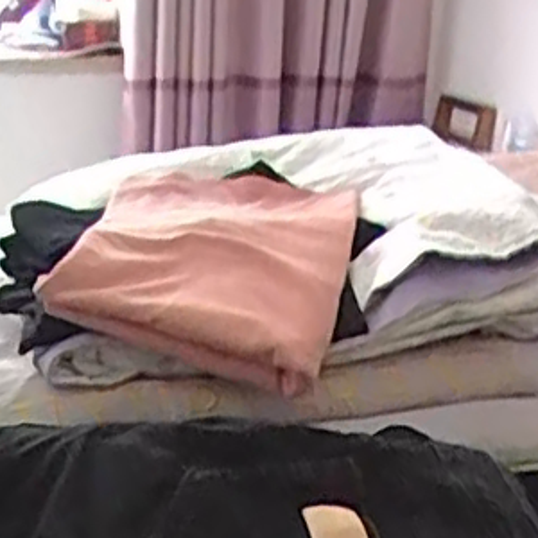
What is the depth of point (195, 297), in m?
0.90
